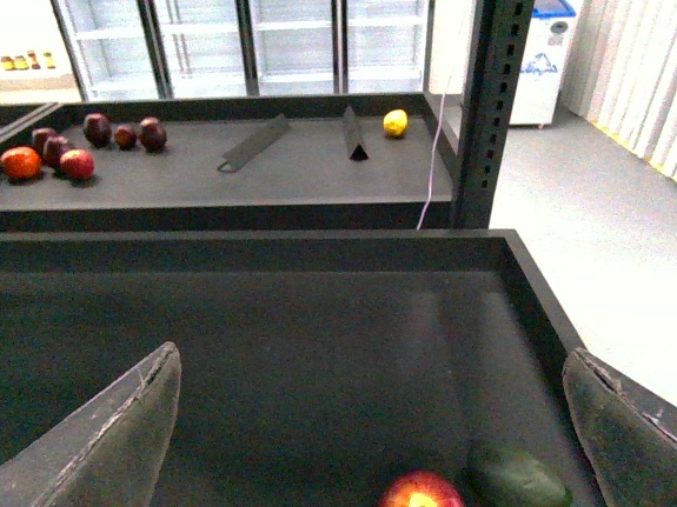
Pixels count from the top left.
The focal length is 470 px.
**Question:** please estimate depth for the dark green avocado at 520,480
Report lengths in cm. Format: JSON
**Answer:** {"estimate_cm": 44.5}

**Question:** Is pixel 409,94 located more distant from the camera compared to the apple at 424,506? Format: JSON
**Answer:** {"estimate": true}

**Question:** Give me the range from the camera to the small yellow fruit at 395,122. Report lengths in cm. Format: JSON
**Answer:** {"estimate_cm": 132.5}

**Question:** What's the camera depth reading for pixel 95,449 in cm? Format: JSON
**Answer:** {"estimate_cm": 6.8}

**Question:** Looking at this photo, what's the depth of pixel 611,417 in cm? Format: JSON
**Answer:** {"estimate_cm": 8.5}

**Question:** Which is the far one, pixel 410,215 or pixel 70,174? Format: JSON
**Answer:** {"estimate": "pixel 70,174"}

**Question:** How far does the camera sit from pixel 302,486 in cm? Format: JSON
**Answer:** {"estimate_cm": 49.0}

